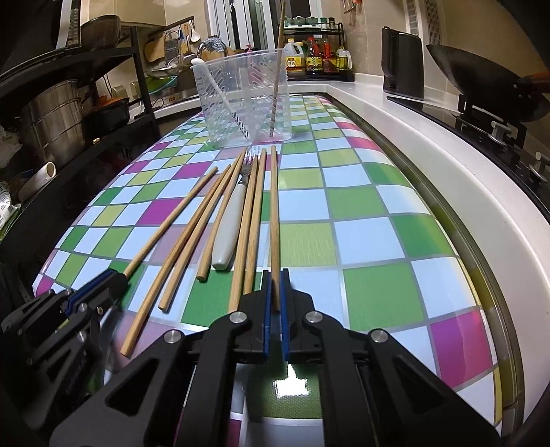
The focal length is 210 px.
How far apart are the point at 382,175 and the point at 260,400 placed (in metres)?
0.229

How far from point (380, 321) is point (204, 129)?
1.674ft

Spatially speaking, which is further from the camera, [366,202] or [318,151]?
[318,151]

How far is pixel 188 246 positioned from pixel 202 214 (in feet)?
0.148

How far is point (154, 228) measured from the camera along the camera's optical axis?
0.188 meters

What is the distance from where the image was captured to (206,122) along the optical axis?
0.317 m

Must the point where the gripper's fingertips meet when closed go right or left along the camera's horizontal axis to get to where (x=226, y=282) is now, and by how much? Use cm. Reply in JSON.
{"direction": "left", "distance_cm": 3.3}

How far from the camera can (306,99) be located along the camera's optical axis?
0.596 m

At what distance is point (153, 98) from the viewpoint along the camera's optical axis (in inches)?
40.29

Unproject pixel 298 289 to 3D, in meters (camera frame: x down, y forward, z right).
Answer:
(0.039, 0.125, 0.015)

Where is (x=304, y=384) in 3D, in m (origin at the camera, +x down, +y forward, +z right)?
(0.077, 0.081, 0.015)

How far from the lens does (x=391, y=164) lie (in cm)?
22.5

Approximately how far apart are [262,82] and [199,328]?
31.9 cm

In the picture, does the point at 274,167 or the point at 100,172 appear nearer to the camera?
the point at 274,167

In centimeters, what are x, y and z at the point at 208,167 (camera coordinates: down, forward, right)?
(-8.1, 27.7, -9.2)

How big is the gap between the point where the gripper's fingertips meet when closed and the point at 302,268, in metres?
0.020

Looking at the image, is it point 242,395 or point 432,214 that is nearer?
point 242,395

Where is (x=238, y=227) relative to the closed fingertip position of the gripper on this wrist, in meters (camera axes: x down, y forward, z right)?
(-0.035, 0.033, -0.029)

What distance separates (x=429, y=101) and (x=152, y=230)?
873mm

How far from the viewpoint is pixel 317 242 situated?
15.2 centimetres

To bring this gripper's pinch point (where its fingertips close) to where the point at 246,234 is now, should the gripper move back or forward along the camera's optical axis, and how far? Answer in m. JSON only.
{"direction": "forward", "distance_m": 0.029}

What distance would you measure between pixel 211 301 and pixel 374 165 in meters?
0.222

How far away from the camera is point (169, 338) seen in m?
0.062

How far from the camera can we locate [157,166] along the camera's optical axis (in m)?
0.315

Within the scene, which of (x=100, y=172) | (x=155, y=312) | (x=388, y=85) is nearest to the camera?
(x=155, y=312)

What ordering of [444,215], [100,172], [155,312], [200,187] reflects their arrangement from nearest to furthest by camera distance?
[155,312], [444,215], [200,187], [100,172]

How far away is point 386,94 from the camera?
0.510 m
